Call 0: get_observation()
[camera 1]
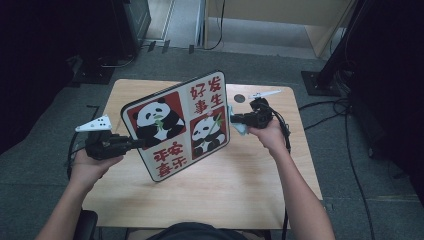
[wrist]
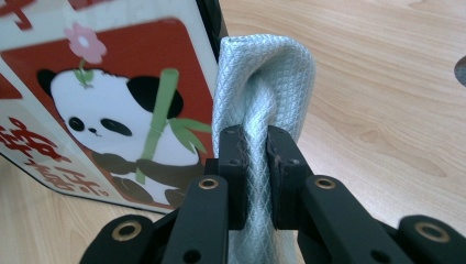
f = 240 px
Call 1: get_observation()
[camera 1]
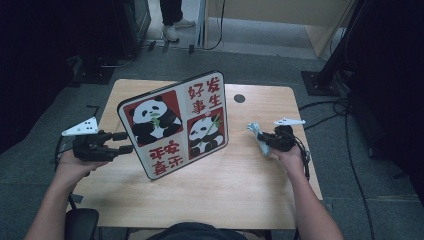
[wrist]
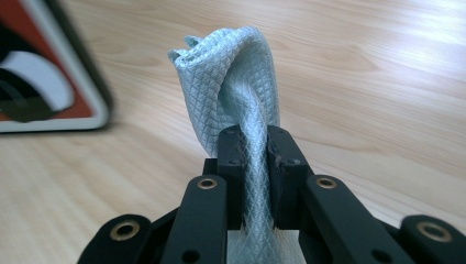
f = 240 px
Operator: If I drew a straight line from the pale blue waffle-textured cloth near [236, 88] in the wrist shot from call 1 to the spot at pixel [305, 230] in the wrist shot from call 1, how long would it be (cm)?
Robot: Approximately 6 centimeters.
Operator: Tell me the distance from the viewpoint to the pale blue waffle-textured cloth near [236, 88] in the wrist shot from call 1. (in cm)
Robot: About 10 centimeters from the camera.
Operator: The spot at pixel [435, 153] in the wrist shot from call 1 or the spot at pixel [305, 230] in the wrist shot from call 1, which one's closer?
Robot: the spot at pixel [305, 230] in the wrist shot from call 1
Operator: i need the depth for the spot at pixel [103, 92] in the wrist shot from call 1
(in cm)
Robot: 17 centimeters from the camera.
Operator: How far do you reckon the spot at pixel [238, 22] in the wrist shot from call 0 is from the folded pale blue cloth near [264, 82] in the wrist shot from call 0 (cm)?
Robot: Somewhere around 30 centimeters.
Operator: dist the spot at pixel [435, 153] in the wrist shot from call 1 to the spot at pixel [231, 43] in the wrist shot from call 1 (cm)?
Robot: 13 centimeters
